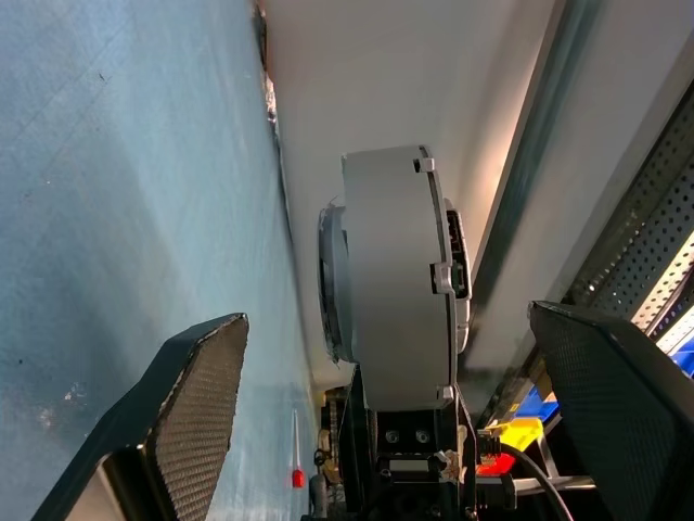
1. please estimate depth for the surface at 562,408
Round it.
The surface at 562,408 sits about 4 inches away.
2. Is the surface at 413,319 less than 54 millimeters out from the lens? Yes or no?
No.
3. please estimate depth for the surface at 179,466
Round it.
Depth: 3 inches.
